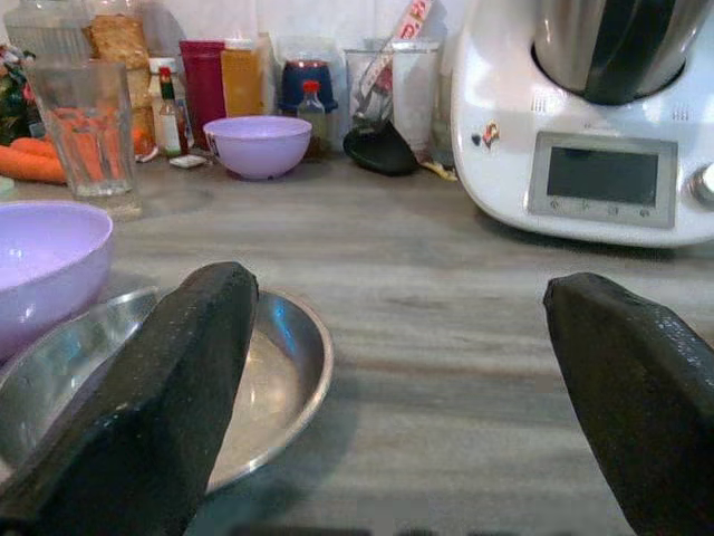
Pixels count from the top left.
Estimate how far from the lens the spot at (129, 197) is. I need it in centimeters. 47
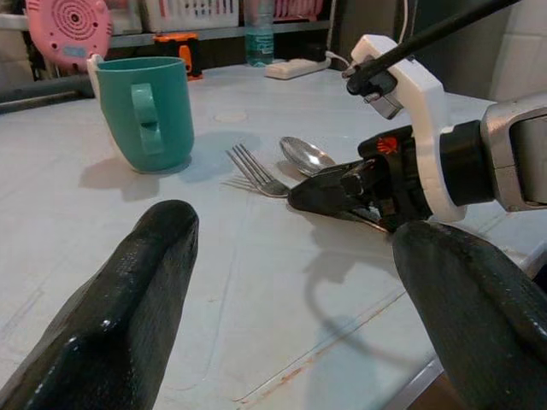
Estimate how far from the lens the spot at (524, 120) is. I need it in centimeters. 16
